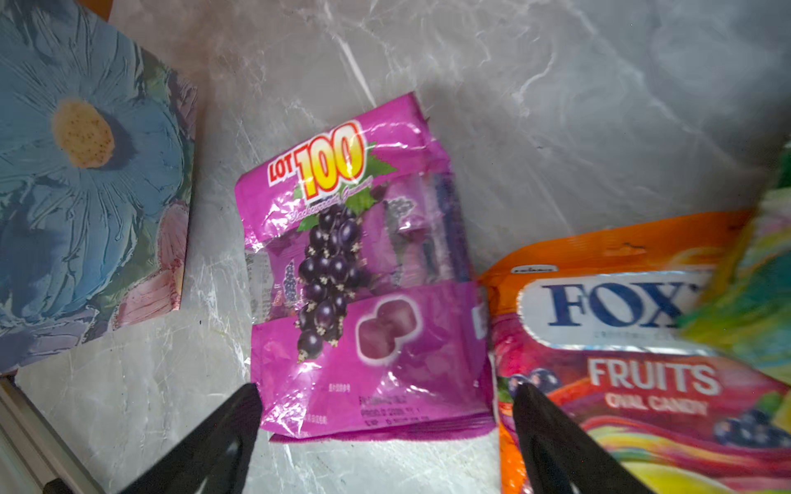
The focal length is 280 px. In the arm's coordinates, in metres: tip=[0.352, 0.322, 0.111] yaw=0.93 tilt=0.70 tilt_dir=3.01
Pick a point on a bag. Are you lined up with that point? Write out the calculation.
Bag: pixel (690, 417)
Spot straight below the gripper: (413, 373)
Error right in the picture ≈ 0.108 m
Error up in the picture ≈ -0.013 m
Picture right, in the arm's axes = (cos(yaw), sin(yaw)) = (cos(0.93), sin(0.93)) = (0.598, 0.802)
Picture up, in the arm's axes = (-sin(yaw), cos(yaw)) = (-0.802, 0.598)
Move = error right × picture right + error up × picture up = 0.108 × (0.598, 0.802) + (-0.013) × (-0.802, 0.598) = (0.075, 0.079) m
Goal = tip + move = (0.352, 0.322) + (0.075, 0.079) = (0.427, 0.401) m
Distance to move = √(0.075² + 0.079²) = 0.109 m
Lined up (within 0.02 m)? 0.109 ≥ 0.02, so no
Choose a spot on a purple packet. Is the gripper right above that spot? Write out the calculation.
Purple packet: pixel (369, 362)
Spot straight below the gripper: (413, 373)
Error right in the picture ≈ -0.023 m
Error up in the picture ≈ 0.002 m
Picture right, in the arm's axes = (cos(yaw), sin(yaw)) = (cos(0.93), sin(0.93)) = (0.598, 0.802)
Picture up, in the arm's axes = (-sin(yaw), cos(yaw)) = (-0.802, 0.598)
Move = error right × picture right + error up × picture up = -0.023 × (0.598, 0.802) + 0.002 × (-0.802, 0.598) = (-0.015, -0.017) m
Goal = tip + move = (0.352, 0.322) + (-0.015, -0.017) = (0.337, 0.305) m
Distance to move = √((-0.015)² + (-0.017)²) = 0.023 m
Lined up (within 0.02 m)? 0.023 ≥ 0.02, so no
